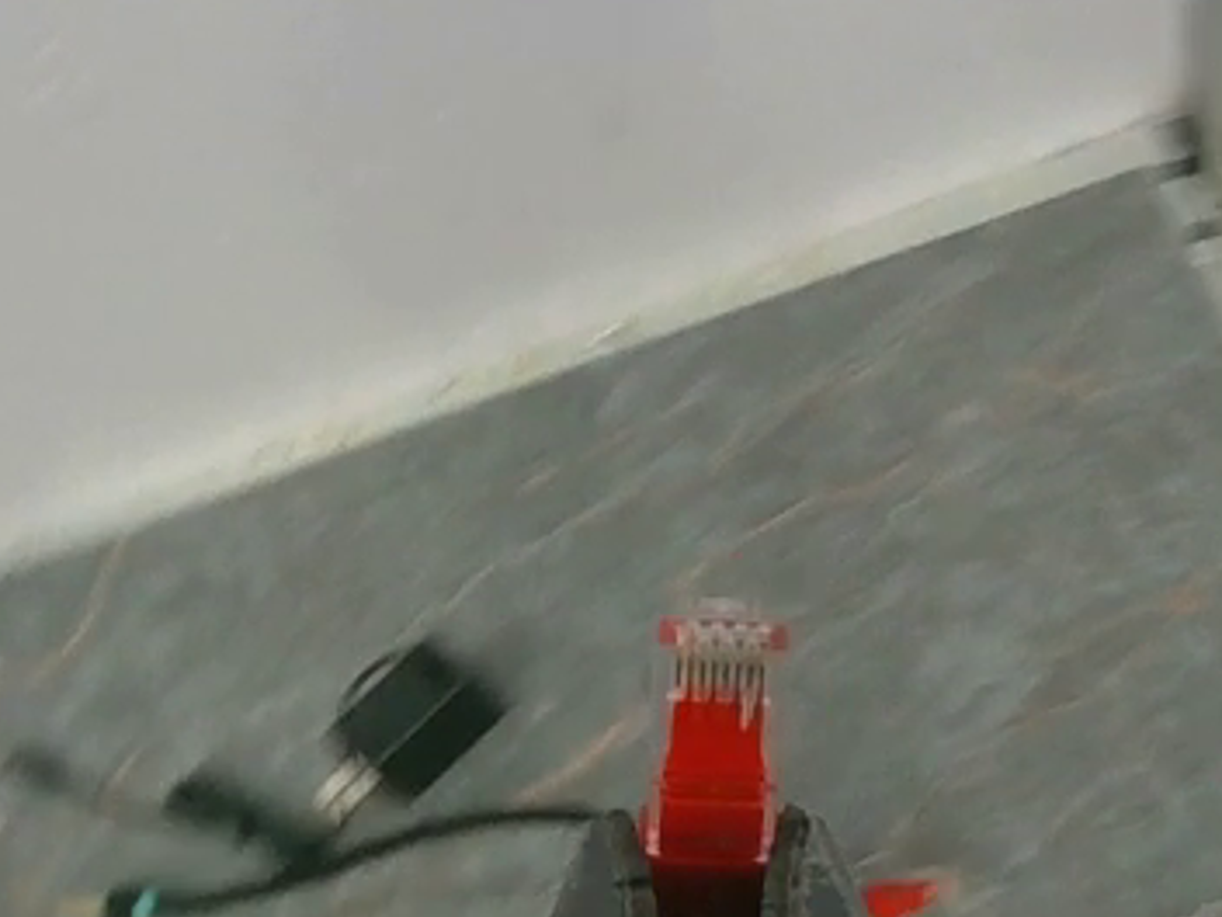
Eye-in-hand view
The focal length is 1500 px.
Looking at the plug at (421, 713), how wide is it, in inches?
1.7 inches
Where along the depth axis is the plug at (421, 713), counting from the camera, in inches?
19.6 inches
